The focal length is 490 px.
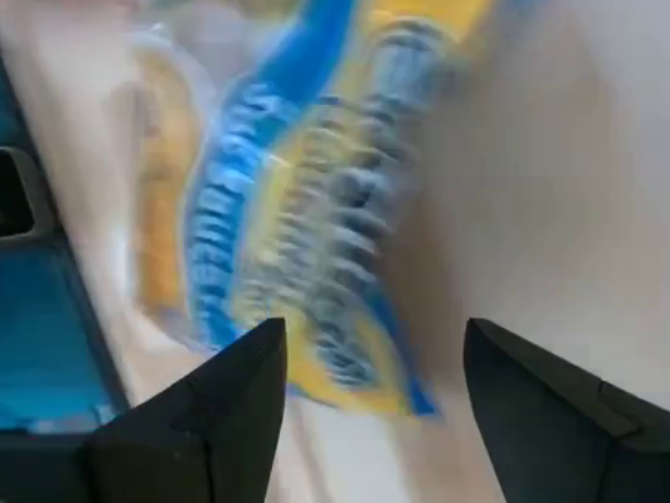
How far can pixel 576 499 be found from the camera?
6.4 cm

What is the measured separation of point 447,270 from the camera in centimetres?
14.9

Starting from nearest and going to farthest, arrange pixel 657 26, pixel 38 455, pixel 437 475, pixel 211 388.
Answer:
pixel 38 455 < pixel 211 388 < pixel 657 26 < pixel 437 475

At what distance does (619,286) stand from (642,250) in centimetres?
1.1

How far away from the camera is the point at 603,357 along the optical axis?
0.132m

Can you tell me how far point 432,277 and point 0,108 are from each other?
0.700 feet

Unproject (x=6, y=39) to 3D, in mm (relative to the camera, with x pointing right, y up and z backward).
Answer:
(-158, 102, -230)

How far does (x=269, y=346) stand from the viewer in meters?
0.088

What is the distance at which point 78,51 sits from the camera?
209 mm

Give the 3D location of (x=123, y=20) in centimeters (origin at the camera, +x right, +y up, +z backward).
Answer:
(-8.5, 9.2, -19.3)

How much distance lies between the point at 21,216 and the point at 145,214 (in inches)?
2.49

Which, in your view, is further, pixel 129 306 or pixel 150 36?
pixel 129 306

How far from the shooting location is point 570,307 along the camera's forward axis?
13.3 cm

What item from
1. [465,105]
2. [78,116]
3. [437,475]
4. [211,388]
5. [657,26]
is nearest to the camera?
[211,388]

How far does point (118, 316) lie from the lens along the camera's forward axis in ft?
0.779

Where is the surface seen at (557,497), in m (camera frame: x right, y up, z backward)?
(0.032, -0.036, -0.069)

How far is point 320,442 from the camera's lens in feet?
0.624

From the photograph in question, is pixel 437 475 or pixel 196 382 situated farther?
pixel 437 475

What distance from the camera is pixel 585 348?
134 mm

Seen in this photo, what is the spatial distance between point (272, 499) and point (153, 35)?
199 millimetres

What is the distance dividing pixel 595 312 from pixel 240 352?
0.098 metres

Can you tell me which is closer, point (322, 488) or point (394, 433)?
point (394, 433)

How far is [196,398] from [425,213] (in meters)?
0.099
